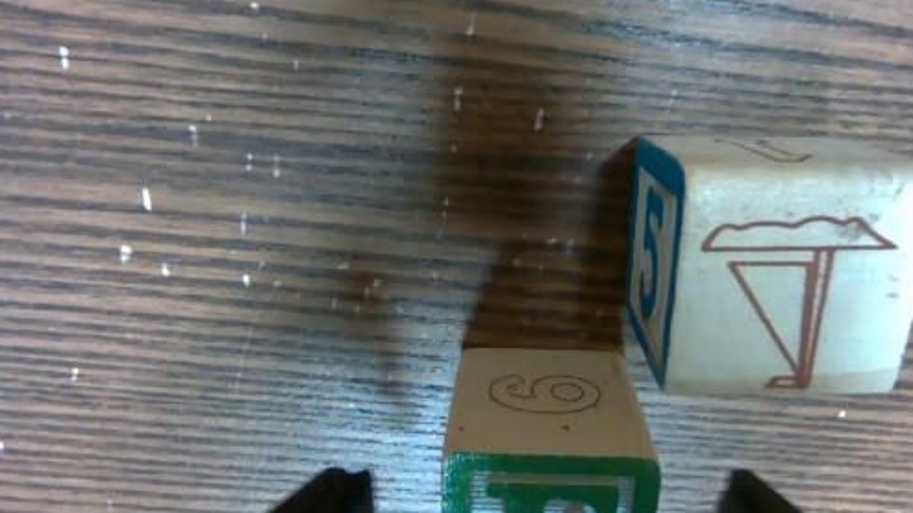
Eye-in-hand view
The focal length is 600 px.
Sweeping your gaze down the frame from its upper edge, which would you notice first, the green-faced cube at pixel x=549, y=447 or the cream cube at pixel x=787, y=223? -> The cream cube
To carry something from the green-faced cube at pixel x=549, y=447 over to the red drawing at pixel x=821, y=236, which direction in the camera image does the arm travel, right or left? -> Right
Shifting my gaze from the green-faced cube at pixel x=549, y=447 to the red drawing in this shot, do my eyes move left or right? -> Right
